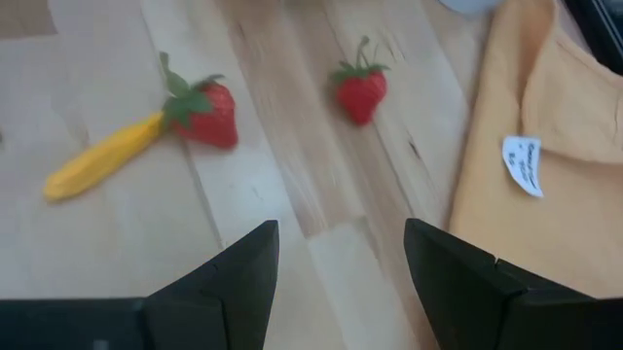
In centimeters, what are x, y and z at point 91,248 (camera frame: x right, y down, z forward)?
(-10.3, 3.3, 14.5)

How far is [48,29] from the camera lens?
163mm

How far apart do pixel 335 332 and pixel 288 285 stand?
3.7cm

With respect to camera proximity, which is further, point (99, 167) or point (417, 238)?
point (99, 167)

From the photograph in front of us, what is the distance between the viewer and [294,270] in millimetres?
175

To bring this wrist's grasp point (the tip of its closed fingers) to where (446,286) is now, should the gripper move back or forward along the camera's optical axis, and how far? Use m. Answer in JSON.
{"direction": "back", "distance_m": 0.030}

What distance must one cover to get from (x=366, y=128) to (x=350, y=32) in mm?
78

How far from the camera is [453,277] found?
0.076 metres

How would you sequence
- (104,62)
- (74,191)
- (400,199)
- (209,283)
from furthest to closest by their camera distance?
1. (400,199)
2. (104,62)
3. (74,191)
4. (209,283)

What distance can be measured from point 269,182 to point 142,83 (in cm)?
8.8

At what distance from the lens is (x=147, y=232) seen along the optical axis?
155 millimetres

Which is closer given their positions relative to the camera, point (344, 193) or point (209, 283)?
point (209, 283)

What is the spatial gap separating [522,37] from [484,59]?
0.052 m

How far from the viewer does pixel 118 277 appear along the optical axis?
14.6cm

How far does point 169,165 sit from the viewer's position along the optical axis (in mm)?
166

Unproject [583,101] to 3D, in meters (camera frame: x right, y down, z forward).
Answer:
(0.256, -0.071, 0.296)

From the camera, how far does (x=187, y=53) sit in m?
0.186

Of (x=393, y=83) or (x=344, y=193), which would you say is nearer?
(x=344, y=193)

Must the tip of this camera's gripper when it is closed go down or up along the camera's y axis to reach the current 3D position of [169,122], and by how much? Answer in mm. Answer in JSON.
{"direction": "up", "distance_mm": 46}

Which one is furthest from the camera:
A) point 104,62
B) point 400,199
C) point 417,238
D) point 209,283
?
point 400,199

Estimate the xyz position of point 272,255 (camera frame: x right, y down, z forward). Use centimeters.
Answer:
(-1.2, 2.3, 9.1)

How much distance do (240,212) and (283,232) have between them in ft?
0.087

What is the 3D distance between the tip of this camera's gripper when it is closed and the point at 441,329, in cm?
4.1

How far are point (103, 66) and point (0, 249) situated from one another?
9.8 centimetres

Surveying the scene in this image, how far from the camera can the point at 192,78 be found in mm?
183

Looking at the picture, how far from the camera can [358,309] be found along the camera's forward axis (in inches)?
7.18

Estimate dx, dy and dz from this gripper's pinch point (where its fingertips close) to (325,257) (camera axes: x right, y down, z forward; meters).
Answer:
(-0.003, 0.028, 0.075)
